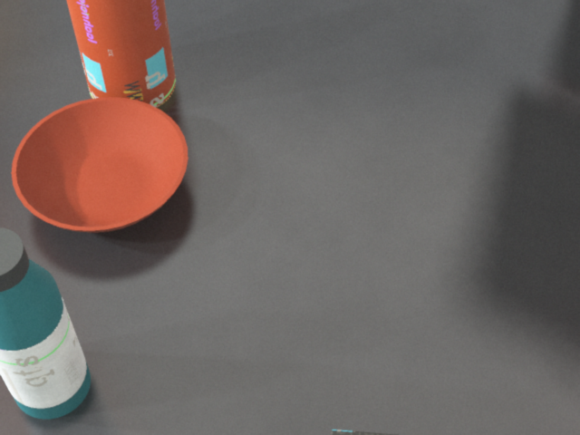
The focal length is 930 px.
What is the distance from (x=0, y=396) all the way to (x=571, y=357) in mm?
349

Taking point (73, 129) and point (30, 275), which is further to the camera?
point (73, 129)

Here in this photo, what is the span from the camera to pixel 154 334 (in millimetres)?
585

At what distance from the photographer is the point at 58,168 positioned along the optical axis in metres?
0.659

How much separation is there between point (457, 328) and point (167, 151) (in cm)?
23.5

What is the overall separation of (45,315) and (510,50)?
1.437ft

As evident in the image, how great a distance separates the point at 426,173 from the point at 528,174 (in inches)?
2.86

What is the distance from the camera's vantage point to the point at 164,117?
2.154 feet

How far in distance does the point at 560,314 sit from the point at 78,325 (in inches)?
12.06

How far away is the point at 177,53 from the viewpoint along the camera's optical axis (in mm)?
739

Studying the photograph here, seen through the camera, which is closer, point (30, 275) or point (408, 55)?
point (30, 275)

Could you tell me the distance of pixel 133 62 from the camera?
0.653 meters

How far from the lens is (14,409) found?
555mm

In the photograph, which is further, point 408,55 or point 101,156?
point 408,55

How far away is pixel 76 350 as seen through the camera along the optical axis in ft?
1.735

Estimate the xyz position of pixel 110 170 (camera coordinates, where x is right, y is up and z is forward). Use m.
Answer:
(-0.128, 0.033, 0.661)

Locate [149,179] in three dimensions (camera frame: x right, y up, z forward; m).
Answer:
(-0.099, 0.027, 0.655)

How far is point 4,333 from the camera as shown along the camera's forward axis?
0.472 metres

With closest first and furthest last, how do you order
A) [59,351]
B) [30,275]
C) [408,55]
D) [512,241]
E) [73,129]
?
[30,275] → [59,351] → [512,241] → [73,129] → [408,55]

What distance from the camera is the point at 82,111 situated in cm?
66.8

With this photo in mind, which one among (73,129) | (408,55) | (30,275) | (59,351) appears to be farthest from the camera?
(408,55)

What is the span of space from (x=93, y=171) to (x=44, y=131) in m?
0.044

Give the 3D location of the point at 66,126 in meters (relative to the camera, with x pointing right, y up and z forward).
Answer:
(-0.160, 0.065, 0.665)
